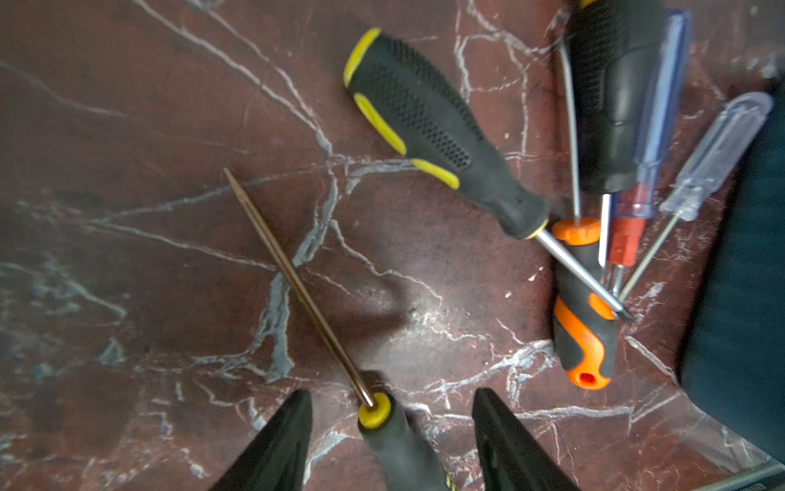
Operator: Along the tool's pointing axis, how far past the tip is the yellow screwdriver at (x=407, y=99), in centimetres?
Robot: 2.6 centimetres
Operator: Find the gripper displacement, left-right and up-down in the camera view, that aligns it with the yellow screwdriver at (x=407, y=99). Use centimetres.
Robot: Right 0.4 centimetres and up 8.7 centimetres
